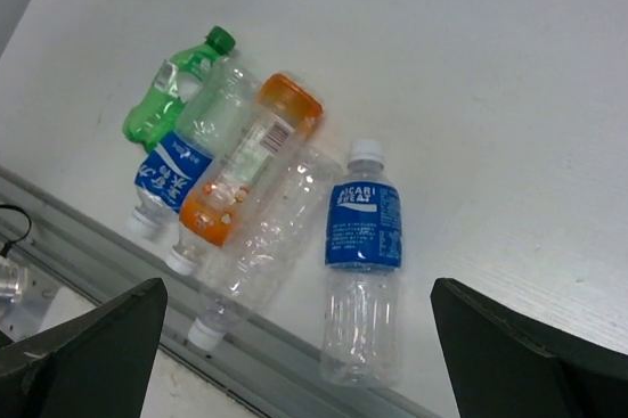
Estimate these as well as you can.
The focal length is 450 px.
**Question:** If this photo were turned upside down, which would then appear higher in it: the orange-labelled plastic bottle at column 286, row 114 or the blue label at column 364, row 214?
**Answer:** The blue label

**Question:** Say the green bottle at column 152, row 117 is blown leftward. Does it drift toward the middle or the edge of the image?
**Answer:** The edge

**Question:** Which is nearer to bumping into the top border of the picture: the orange-labelled plastic bottle at column 286, row 114 or the blue label at column 364, row 214?
**Answer:** The orange-labelled plastic bottle

**Question:** Numbering the items starting from the image's right edge, which gets number 1, the green bottle at column 152, row 117 or the blue label at column 364, row 214?
**Answer:** The blue label

